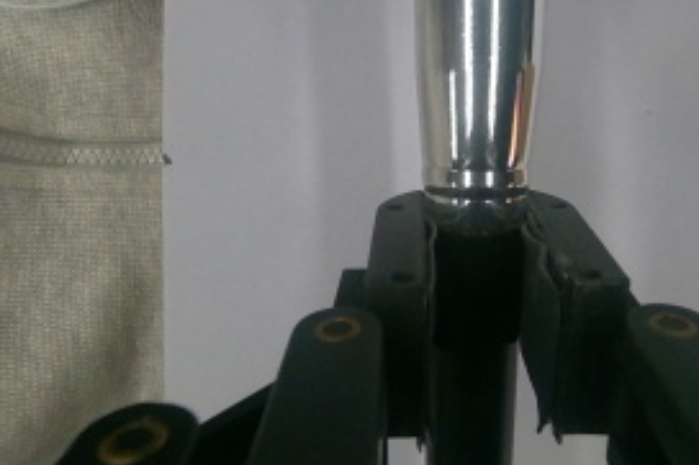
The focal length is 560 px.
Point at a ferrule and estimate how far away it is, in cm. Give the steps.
Location: (476, 60)
Edge pixels: (417, 43), (540, 43)
Span in pixels = 540 - 417 = 123 px
Actual span ~ 1.8 cm
Distance from the camera = focal length * actual span / span in pixels = 560 * 1.8 / 123 = 8.2 cm
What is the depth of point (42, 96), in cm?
19.1
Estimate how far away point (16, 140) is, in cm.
18.2
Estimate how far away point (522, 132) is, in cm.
8.6
